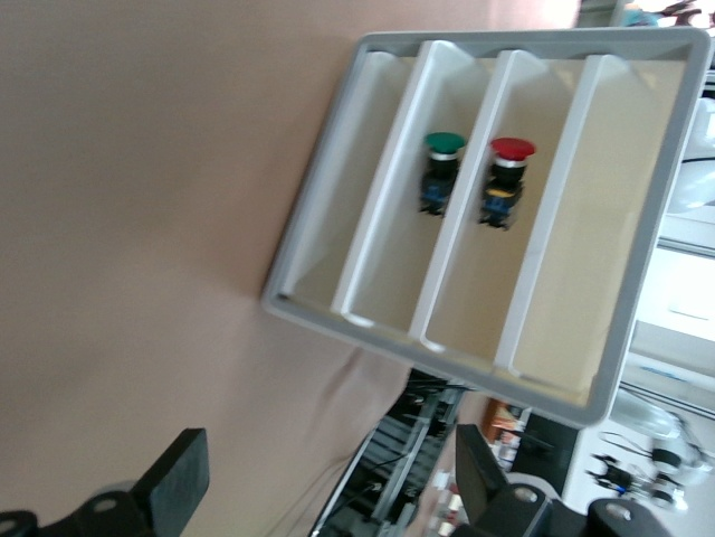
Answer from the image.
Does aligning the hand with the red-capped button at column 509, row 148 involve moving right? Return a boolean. true
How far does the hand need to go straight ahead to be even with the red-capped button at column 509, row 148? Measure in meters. 0.217 meters
